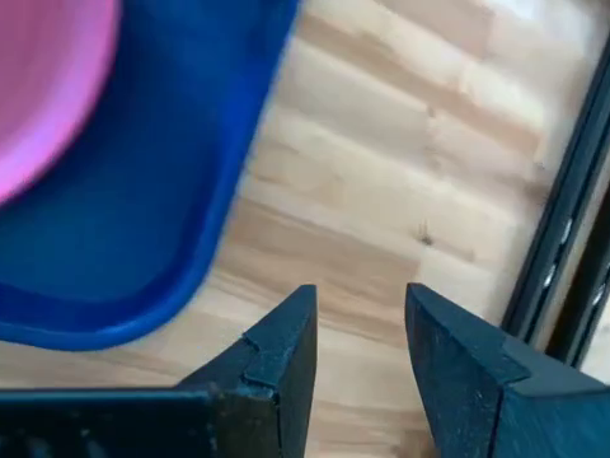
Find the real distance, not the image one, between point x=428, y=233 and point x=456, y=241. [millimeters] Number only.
25
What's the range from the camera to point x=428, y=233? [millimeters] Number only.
293
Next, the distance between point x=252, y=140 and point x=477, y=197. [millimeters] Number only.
172
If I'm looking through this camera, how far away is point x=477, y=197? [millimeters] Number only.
299
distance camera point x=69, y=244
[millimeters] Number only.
234
